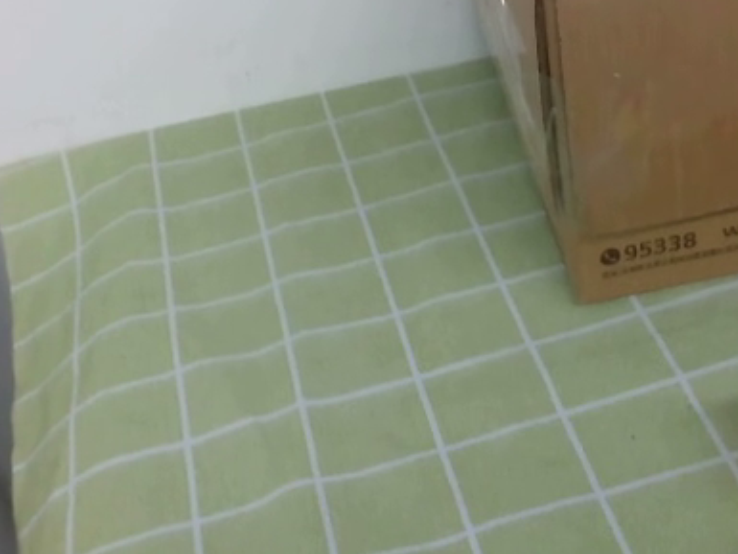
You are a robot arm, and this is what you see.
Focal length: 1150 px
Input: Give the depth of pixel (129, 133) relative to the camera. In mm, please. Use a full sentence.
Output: From the lens, pixel (129, 133) is about 702 mm away.
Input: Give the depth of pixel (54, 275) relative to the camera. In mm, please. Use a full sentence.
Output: From the lens, pixel (54, 275) is about 627 mm away.
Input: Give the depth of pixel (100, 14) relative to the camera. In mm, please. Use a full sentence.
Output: From the lens, pixel (100, 14) is about 649 mm away.
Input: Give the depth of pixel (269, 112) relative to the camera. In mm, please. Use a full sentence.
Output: From the lens, pixel (269, 112) is about 697 mm away.
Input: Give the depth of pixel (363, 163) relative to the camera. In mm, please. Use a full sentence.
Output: From the lens, pixel (363, 163) is about 636 mm away.
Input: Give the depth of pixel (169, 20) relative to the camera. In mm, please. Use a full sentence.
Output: From the lens, pixel (169, 20) is about 656 mm away.
